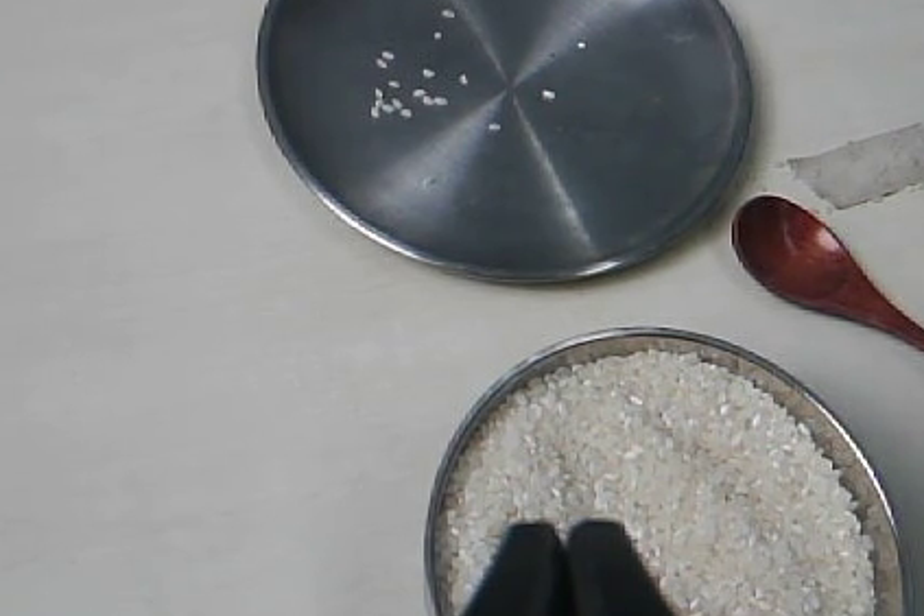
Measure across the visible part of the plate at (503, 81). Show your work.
True size ≈ 20.2 cm
Edge pixels: (261, 83), (750, 83)
Size in the image = 750 − 261 = 489 px
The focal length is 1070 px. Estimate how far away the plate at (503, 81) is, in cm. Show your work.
Distance from the camera = focal length × true size ÷ size in the image = 1070 × 20.2 ÷ 489 = 44.2 cm
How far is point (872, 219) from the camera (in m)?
0.45
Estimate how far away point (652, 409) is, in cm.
33.3
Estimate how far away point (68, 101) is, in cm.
41.2
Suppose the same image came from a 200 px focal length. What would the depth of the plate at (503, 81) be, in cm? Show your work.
Distance from the camera = focal length × true size ÷ size in the image = 200 × 20.2 ÷ 489 = 8.3 cm
